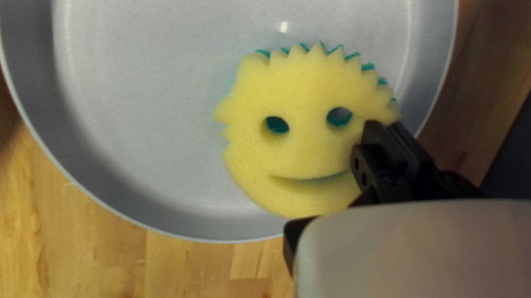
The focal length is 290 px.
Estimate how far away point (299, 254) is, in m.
0.07
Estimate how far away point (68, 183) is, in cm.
19.9
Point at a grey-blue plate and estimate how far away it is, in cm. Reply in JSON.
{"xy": [138, 110], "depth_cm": 18.4}
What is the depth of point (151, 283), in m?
0.25
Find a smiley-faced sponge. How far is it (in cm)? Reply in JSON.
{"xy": [293, 149], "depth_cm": 15.8}
